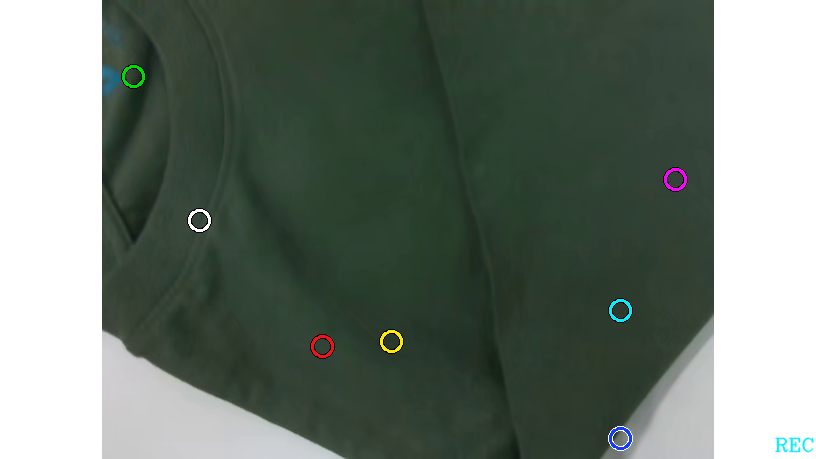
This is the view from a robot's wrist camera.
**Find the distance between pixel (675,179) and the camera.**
8.1 in.

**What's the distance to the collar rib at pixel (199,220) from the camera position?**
8.6 in.

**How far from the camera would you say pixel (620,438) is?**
8.0 in.

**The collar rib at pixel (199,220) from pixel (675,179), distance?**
6.8 in.

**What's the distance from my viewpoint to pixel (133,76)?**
8.9 in.

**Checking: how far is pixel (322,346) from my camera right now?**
8.3 in.

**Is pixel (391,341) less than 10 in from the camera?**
Yes.

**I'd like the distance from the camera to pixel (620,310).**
8.0 in.

